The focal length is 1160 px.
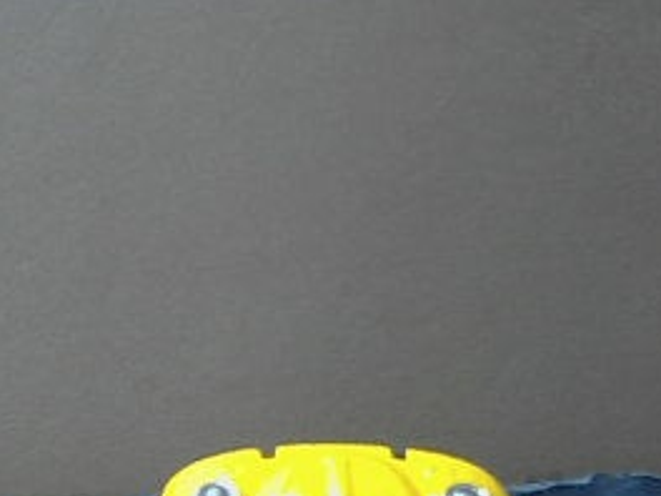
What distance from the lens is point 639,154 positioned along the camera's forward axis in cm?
20.1

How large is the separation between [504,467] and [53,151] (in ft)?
0.305

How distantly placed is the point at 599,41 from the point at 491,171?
0.099ft

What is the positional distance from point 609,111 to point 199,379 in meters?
0.083

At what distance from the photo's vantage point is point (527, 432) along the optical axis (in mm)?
192

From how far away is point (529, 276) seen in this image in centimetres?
19.7

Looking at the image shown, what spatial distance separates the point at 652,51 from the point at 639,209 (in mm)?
28

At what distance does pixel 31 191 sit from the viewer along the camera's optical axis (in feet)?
0.654

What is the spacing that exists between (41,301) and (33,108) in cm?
3.4

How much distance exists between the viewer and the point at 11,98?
203mm

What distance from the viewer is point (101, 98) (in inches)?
7.98

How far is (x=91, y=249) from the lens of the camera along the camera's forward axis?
198 mm

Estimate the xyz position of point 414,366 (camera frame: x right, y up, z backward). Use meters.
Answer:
(0.014, -0.020, -0.194)

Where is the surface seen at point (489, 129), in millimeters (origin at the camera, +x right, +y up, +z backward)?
(27, 20, -202)

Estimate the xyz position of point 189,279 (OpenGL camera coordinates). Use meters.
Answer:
(-0.024, -0.005, -0.197)

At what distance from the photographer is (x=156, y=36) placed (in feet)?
0.671

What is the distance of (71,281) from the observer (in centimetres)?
19.7
